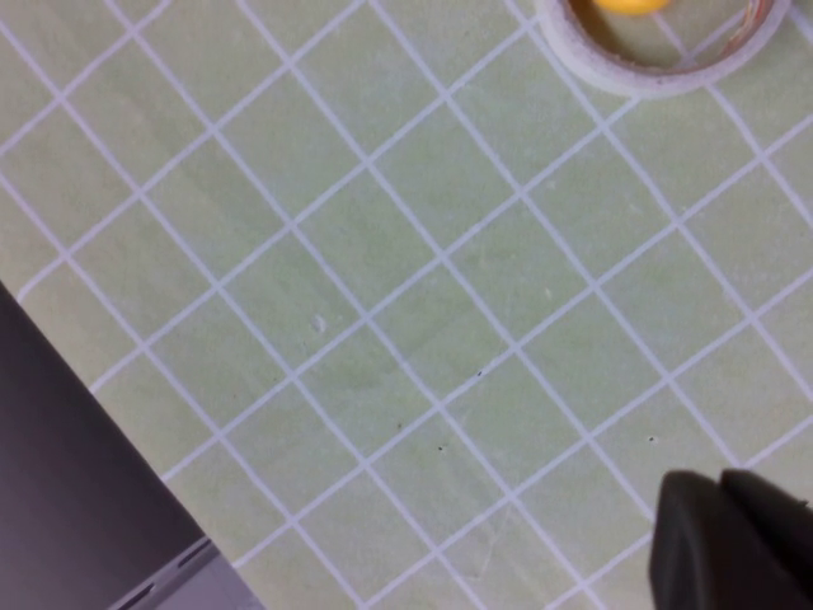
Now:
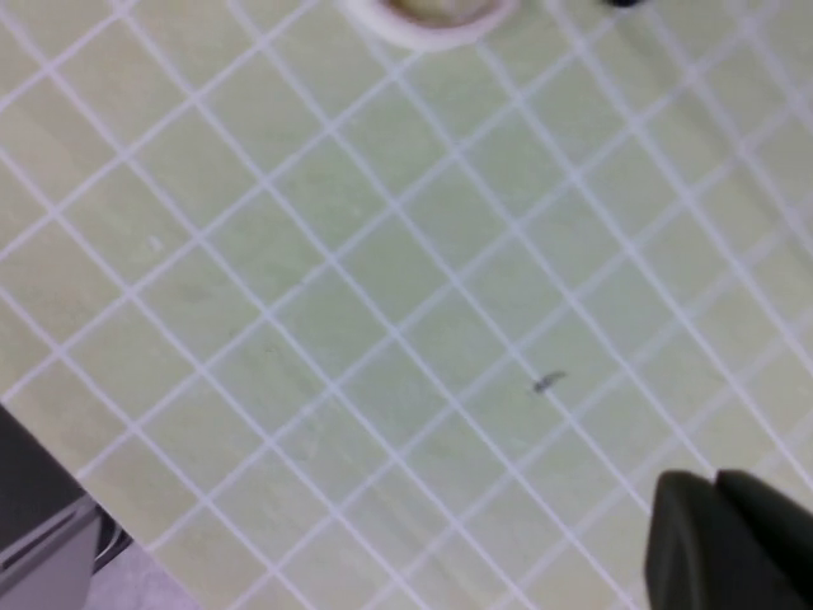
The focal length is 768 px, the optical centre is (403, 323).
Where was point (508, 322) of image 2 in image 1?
[735, 431]
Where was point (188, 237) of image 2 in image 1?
[355, 317]
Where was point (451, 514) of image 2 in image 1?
out of view
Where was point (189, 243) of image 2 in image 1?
[357, 324]
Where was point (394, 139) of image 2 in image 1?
[599, 206]
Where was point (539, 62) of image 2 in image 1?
[795, 109]
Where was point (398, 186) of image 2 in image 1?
[600, 262]
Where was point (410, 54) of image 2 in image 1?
[624, 102]
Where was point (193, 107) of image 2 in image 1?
[366, 171]
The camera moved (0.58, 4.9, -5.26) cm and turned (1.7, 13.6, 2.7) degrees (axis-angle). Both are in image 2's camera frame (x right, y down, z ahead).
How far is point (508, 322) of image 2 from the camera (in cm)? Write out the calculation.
Same point in image 1: (735, 431)
Lens distortion: small
Corrected for the turn = (735, 431) rotated by (-1.7, -13.6, -2.7) degrees = (541, 435)
Parallax in y = 435 - 322 = 113 px
Pixels from centre = 435 - 323 = 112 px
Depth = (focal length · move down - pixels from centre · move ahead) / parallax = (768 · 4.9 - 112 · (-5.26)) / 113 = (3763.2 - (-589.12)) / 113 = 4352.32 / 113 = 38.5 cm
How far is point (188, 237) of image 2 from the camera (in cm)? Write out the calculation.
Same point in image 1: (355, 317)
Lens distortion: small
Corrected for the turn = (355, 317) rotated by (-1.7, -13.6, -2.7) degrees = (166, 347)
Parallax in y = 347 - 237 = 110 px
Pixels from centre = 347 - 323 = 24 px
Depth = (focal length · move down - pixels from centre · move ahead) / parallax = (768 · 4.9 - 24 · (-5.26)) / 110 = (3763.2 - (-126.24)) / 110 = 3889.44 / 110 = 35.4 cm
